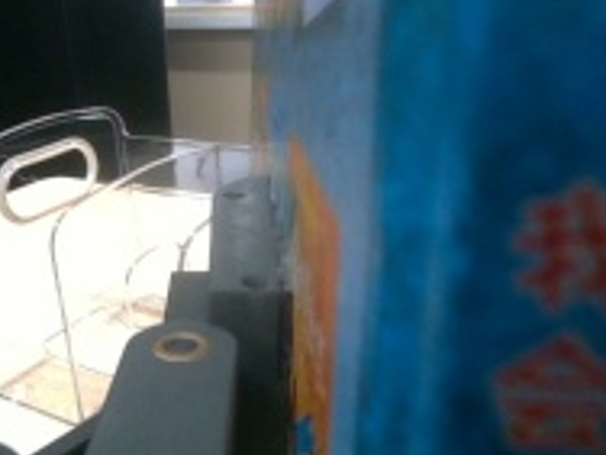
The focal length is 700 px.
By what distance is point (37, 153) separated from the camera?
1.329 feet

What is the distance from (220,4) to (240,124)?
336mm

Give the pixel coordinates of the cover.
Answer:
(311,282)

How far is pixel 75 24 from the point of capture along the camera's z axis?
1568 millimetres

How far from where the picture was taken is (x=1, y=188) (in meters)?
0.390

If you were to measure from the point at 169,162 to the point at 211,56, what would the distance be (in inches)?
62.89

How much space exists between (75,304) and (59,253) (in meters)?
0.033

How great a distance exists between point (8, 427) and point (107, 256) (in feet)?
0.364

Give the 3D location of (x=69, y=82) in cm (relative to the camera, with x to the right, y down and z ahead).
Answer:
(-55.2, -34.2, 159.2)

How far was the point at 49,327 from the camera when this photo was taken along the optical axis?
1.388 ft

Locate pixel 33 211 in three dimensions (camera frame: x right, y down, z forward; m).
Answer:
(-0.163, -0.010, 0.411)

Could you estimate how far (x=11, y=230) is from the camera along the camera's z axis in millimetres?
400

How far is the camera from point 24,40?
5.377 ft

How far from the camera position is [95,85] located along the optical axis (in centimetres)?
163.3

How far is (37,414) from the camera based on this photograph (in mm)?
393
